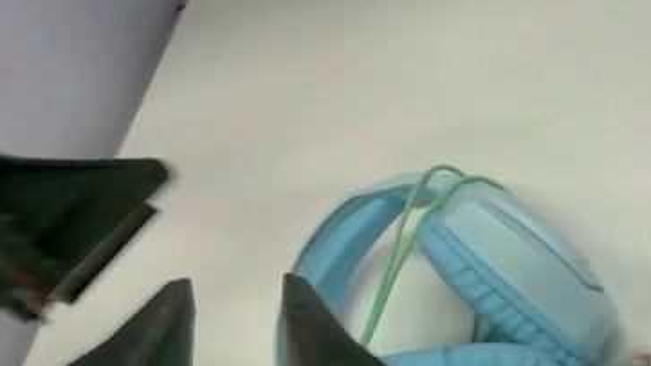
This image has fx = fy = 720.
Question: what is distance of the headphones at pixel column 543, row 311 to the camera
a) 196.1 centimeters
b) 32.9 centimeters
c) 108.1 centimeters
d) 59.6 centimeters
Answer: b)

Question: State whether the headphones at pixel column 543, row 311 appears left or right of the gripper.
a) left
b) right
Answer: b)

